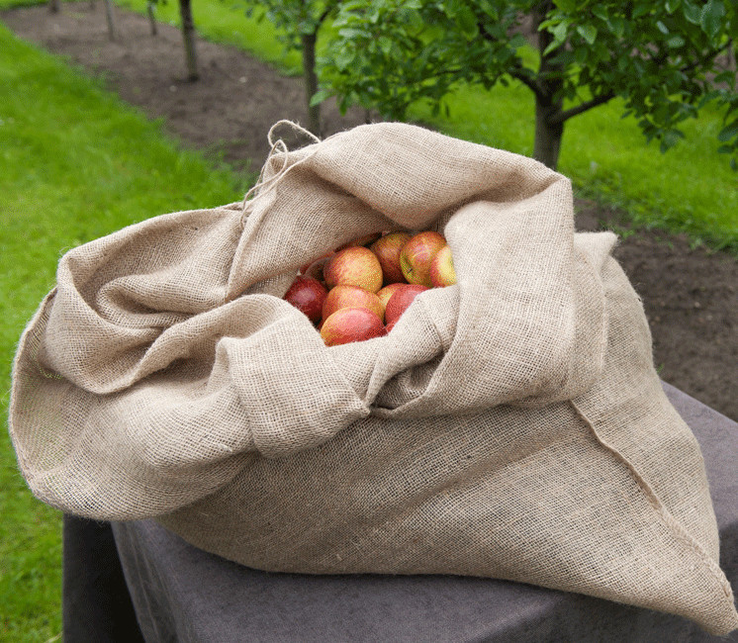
Input: I need the width of the sack seam seen at (662, 508).
Output: 1.0 cm.
Input: depth from camera for the red apple seen at (351, 326)
Output: 113.1 cm.
Input: Estimate the actual length of the red apple seen at (351, 326).
Output: 7.0 cm.
Input: What distance separates the twine string seen at (275, 152) from the camera?
Output: 123.2 cm.
